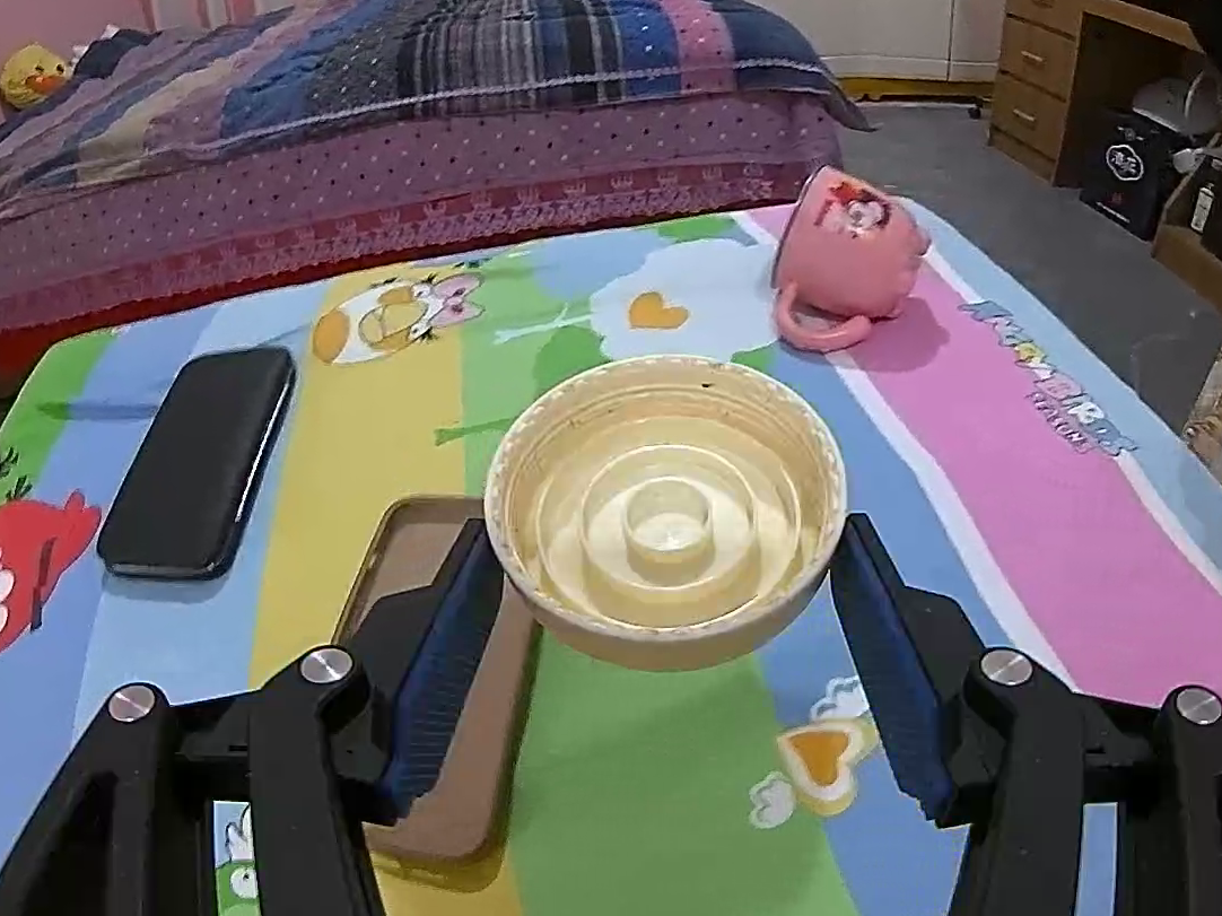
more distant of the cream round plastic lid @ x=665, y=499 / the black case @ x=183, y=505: The black case
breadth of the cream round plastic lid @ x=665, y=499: 5.7 cm
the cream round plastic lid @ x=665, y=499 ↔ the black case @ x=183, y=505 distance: 27.6 cm
